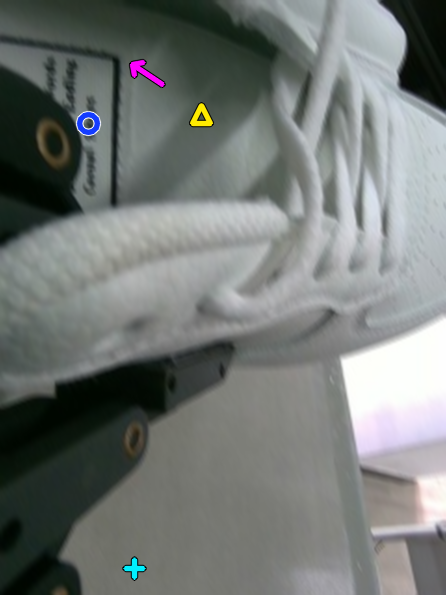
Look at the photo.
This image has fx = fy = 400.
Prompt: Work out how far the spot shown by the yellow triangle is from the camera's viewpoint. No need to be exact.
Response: ~10 cm.

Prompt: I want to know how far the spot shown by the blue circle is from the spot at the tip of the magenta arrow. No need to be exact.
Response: ~2 cm.

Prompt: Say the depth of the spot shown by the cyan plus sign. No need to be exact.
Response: ~16 cm.

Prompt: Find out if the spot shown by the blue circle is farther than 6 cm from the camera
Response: Yes.

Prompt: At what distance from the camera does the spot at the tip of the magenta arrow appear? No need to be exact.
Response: ~9 cm.

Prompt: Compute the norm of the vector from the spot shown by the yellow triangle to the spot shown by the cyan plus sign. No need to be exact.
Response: ~17 cm.

